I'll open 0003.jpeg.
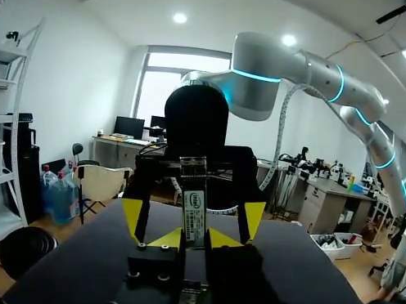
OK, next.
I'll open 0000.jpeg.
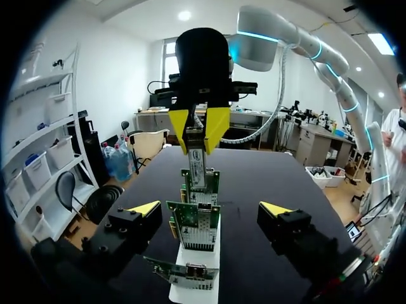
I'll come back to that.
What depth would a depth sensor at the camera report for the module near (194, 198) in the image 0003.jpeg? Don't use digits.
Eleven centimetres.
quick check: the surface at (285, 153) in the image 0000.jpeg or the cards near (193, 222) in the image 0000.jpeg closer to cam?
The cards near (193, 222) in the image 0000.jpeg.
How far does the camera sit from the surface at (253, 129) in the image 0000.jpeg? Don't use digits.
Two hundred forty-seven centimetres.
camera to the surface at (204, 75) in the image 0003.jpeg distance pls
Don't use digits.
Thirty-three centimetres.
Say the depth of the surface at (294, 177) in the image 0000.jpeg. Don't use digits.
Forty-five centimetres.
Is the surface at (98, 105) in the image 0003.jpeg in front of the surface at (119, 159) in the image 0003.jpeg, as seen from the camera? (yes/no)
Yes.
